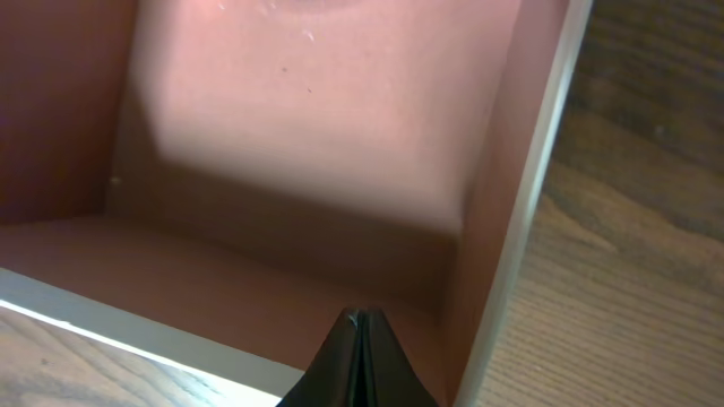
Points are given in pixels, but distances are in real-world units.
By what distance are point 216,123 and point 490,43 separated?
0.444ft

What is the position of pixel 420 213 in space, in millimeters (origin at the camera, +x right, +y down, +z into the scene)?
(28, 5, 170)

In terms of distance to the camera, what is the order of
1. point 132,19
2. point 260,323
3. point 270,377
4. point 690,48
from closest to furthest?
point 270,377, point 260,323, point 690,48, point 132,19

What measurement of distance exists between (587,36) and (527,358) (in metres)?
0.147

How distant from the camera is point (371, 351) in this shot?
0.071 m

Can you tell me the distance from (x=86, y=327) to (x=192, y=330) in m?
0.031

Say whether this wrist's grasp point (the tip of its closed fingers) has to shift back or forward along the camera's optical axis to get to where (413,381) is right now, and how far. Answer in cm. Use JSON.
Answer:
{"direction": "back", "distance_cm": 3.4}

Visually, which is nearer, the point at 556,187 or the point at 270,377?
the point at 270,377

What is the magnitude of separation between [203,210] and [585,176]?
7.22 inches

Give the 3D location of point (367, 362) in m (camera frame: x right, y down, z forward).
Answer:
(0.002, 0.031, 0.070)

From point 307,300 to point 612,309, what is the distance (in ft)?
0.447

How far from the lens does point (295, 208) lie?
180 mm

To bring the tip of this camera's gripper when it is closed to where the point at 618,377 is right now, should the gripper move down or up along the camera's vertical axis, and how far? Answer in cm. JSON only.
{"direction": "down", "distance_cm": 4.5}

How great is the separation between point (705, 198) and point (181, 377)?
0.266 meters

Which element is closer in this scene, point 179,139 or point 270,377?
point 270,377

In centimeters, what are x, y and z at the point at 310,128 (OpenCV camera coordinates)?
(-2.3, -3.5, 17.7)

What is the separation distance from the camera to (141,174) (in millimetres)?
192

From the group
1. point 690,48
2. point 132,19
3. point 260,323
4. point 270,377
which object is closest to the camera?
point 270,377

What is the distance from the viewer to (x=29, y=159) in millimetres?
153

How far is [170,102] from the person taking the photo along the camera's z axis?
0.188 metres

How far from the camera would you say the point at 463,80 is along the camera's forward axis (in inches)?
6.47

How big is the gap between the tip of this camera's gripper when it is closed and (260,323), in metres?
0.048

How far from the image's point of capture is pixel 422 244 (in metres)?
0.171

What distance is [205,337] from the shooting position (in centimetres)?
11.3

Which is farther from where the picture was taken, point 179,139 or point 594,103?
point 179,139

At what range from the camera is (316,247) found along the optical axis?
0.590ft

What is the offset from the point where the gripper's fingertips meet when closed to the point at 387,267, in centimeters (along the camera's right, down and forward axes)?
(1.4, -0.4, 8.0)
